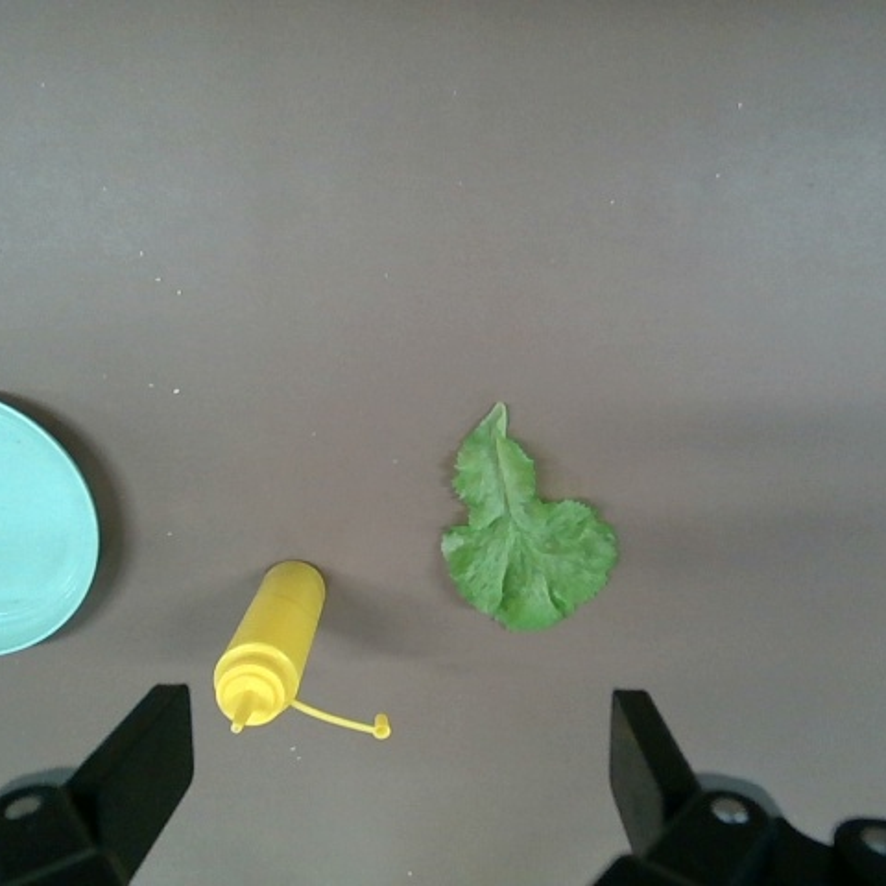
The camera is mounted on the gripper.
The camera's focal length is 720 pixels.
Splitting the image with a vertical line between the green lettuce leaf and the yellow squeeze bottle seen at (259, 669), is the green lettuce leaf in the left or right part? right
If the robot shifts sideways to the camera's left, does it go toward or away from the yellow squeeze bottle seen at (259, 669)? toward
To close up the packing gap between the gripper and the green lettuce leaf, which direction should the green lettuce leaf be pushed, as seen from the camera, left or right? left
